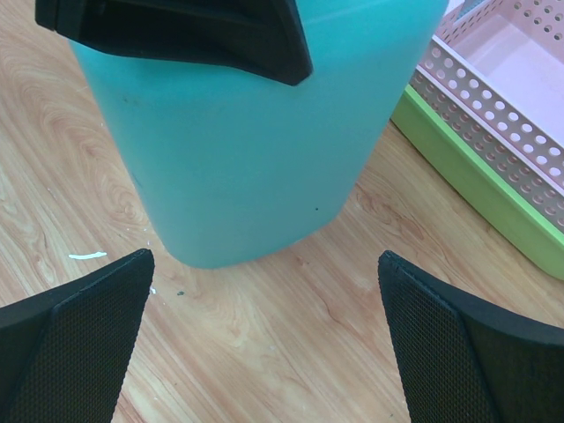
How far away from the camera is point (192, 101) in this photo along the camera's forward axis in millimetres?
137

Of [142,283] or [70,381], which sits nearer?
[70,381]

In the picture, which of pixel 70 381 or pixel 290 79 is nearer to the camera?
pixel 70 381

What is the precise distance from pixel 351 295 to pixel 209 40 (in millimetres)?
296

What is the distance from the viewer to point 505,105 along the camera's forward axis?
0.325 metres

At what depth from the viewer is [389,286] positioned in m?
0.134

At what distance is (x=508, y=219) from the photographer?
368mm

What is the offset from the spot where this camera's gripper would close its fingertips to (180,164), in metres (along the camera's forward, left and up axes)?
(0.026, 0.040, 0.041)

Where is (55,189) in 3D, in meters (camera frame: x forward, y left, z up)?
(0.374, 0.226, 0.022)

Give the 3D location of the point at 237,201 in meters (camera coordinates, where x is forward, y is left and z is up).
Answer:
(0.229, 0.027, 0.006)

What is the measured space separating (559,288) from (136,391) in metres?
0.426

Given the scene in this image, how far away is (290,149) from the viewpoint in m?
0.197

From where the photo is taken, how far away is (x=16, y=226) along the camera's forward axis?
0.357 meters

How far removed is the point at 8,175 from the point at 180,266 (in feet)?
0.649

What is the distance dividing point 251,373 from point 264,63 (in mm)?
281

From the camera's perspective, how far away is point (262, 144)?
181 mm

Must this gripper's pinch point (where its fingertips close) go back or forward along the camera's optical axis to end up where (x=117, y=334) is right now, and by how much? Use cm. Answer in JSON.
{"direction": "back", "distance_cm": 3.1}

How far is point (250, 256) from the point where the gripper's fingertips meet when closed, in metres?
0.195

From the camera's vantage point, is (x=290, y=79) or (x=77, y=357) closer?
(x=77, y=357)

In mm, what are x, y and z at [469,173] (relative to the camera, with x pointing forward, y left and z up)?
(368, -182, 37)

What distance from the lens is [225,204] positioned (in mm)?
227

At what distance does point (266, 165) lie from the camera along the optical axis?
20.1 cm

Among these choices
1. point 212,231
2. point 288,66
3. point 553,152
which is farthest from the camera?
point 553,152

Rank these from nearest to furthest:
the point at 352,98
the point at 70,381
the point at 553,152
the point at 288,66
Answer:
1. the point at 70,381
2. the point at 288,66
3. the point at 352,98
4. the point at 553,152

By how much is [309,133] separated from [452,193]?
289 millimetres

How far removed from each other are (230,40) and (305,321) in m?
0.285

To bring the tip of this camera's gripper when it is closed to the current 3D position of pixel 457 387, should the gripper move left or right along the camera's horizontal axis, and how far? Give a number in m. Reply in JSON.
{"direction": "right", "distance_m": 0.046}
